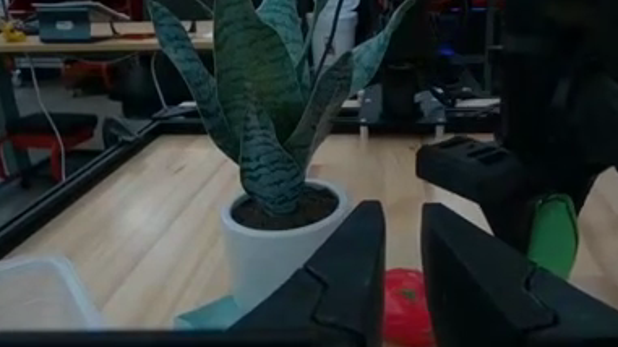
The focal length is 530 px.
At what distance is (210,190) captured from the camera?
0.621 m

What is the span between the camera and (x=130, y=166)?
708mm

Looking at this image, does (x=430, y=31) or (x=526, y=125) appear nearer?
(x=526, y=125)

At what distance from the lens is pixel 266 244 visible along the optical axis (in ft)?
1.171

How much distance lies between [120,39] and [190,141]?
6.845 feet

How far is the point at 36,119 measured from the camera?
3.298 metres

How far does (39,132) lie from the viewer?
3188 mm

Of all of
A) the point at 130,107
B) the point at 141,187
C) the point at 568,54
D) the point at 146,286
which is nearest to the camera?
the point at 568,54

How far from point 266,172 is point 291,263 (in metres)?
0.064

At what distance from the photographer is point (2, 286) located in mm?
319

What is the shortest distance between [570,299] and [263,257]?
0.308 m

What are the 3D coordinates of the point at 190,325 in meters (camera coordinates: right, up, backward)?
(-0.082, -0.105, -0.382)

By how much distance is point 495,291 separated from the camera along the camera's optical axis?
0.067m

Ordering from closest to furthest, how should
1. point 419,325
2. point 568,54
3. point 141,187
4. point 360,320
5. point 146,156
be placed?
point 360,320, point 568,54, point 419,325, point 141,187, point 146,156

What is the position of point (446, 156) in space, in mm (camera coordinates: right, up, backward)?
(79, 10, -296)

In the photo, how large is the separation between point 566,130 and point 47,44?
8.979ft

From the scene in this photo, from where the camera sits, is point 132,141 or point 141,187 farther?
point 132,141

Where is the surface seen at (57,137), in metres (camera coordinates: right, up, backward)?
(-1.444, 0.216, -3.149)

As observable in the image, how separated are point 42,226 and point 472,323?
22.26 inches

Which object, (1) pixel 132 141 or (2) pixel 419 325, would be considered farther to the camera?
(1) pixel 132 141

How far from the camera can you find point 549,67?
0.286 metres

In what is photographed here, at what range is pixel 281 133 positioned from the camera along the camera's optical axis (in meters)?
0.348

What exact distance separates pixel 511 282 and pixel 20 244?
55.1 cm
